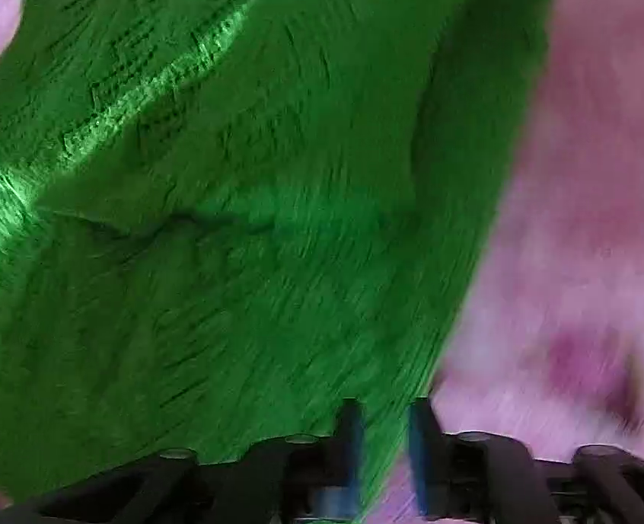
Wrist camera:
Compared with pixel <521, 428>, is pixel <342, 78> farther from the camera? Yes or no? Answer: yes
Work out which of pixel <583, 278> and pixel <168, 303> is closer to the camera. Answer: pixel <583, 278>
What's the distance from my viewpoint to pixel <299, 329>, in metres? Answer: 0.211
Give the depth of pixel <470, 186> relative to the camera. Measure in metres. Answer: 0.222
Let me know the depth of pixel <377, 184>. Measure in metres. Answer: 0.223
